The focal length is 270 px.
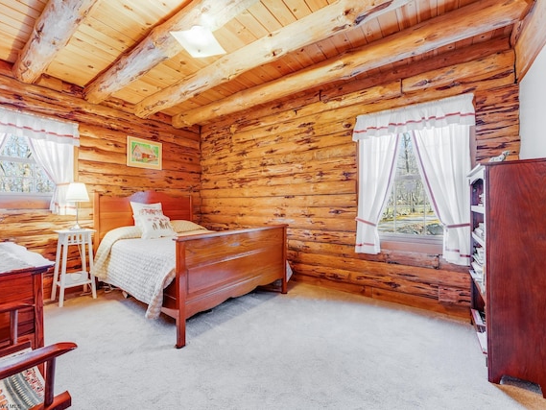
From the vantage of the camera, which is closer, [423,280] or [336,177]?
[423,280]

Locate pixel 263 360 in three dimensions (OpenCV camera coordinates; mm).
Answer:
(-70, 1091, 1864)

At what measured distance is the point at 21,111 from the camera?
2843mm

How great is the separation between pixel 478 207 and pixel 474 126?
0.92 meters

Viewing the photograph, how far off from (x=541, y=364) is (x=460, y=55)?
8.44ft

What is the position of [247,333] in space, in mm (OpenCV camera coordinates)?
(-222, 1086, 2239)

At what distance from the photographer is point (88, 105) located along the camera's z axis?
133 inches

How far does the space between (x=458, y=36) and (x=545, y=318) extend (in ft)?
6.78

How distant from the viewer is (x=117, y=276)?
286 cm

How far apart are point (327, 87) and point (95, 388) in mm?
3576

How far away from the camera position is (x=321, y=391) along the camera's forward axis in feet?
5.18

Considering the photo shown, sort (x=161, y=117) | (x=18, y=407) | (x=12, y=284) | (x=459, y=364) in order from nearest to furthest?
(x=18, y=407), (x=12, y=284), (x=459, y=364), (x=161, y=117)

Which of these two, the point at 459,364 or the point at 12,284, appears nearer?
the point at 12,284

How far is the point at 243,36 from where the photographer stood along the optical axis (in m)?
2.37

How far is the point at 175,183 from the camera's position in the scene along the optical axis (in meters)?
4.39

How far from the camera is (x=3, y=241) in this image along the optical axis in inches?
107

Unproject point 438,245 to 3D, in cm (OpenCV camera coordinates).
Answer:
(169, 41, 277)

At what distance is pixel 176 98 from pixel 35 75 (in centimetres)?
137

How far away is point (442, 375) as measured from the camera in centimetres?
174

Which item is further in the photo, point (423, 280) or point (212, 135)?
point (212, 135)

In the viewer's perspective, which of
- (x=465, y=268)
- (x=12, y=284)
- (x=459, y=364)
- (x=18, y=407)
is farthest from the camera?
(x=465, y=268)

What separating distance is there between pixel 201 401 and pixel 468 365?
1.77 m

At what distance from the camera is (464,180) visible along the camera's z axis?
8.32 ft
